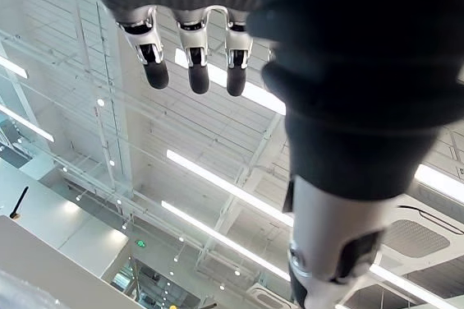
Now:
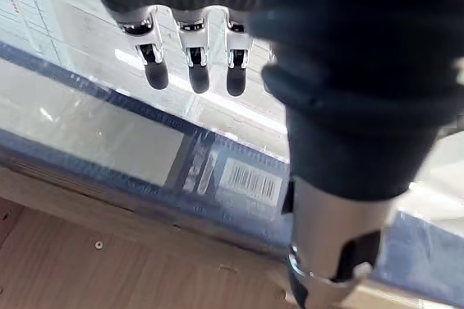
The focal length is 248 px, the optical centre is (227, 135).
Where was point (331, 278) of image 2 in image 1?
on the gripper
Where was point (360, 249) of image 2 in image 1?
on the gripper
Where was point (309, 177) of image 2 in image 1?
on the gripper
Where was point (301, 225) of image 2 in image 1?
on the gripper
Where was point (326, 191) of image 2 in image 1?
on the gripper
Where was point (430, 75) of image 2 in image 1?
on the gripper
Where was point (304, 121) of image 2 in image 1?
on the gripper
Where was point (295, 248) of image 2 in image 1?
on the gripper
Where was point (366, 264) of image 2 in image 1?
on the gripper
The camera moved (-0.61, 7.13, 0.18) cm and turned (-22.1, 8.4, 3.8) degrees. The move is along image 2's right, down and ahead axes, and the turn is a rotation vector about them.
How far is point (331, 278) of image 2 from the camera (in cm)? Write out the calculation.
Same point in image 1: it moves with the camera, so can't triangulate
Estimated depth ≈ 7.6 cm
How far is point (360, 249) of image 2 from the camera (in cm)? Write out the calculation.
Same point in image 1: it moves with the camera, so can't triangulate
Estimated depth ≈ 7.0 cm
